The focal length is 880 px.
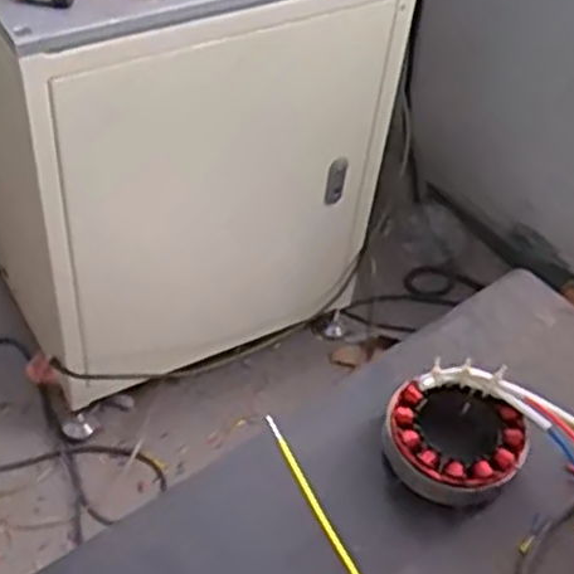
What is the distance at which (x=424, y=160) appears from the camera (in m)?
2.01

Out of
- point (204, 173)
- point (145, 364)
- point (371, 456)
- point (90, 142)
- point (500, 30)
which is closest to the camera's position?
point (371, 456)

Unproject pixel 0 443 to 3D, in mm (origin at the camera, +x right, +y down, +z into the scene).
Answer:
(-480, 263, 1442)

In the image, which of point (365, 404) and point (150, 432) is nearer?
point (365, 404)

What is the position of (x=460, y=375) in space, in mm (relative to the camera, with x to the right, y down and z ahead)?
(111, 58, 571)

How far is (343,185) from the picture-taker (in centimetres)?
136.1

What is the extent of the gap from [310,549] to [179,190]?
2.505 ft

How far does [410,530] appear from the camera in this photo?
54.6 centimetres

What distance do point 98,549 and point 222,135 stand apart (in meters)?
0.76

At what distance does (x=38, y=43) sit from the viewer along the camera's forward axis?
946 mm

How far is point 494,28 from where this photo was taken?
1.85 metres

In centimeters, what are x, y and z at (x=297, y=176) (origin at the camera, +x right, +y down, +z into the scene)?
(1.5, -16.0, 130.3)

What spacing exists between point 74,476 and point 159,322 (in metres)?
0.31

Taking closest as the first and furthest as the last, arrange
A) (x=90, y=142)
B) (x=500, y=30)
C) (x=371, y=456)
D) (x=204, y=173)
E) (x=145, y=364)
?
(x=371, y=456) < (x=90, y=142) < (x=204, y=173) < (x=145, y=364) < (x=500, y=30)

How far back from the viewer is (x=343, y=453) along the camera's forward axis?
569 mm

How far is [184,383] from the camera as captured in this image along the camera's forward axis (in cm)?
150.2

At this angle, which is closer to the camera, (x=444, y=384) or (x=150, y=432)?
(x=444, y=384)

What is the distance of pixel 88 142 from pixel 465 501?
0.70 meters

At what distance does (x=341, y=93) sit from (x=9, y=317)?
2.480 ft

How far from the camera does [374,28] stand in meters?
1.19

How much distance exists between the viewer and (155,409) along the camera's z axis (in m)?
1.50

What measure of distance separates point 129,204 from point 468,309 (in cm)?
63.0

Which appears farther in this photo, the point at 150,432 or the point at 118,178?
the point at 150,432
